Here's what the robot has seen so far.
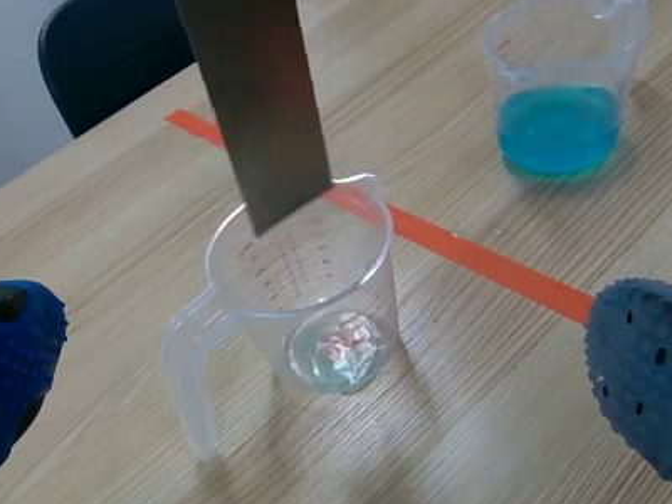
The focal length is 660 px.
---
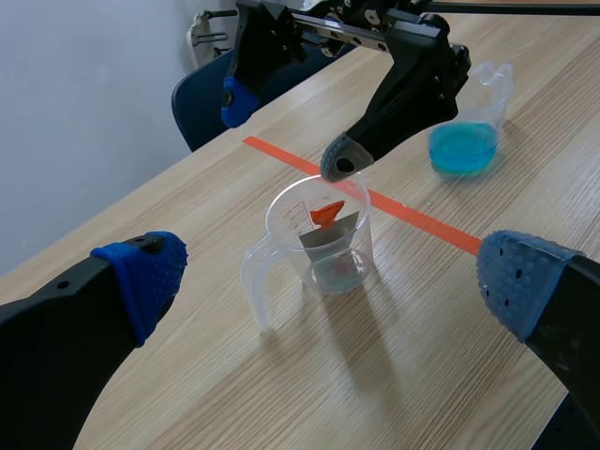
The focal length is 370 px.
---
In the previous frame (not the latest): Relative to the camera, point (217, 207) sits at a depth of 19.8 inches.
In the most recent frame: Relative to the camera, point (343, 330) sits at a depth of 13.2 inches.
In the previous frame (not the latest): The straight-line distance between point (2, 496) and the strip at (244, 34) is 11.7 inches.
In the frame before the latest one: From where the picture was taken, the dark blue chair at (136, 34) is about 28.5 inches away.
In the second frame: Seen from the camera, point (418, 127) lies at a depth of 7.8 inches.
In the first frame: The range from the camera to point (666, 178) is 16.9 inches.
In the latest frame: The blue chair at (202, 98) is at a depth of 27.8 inches.
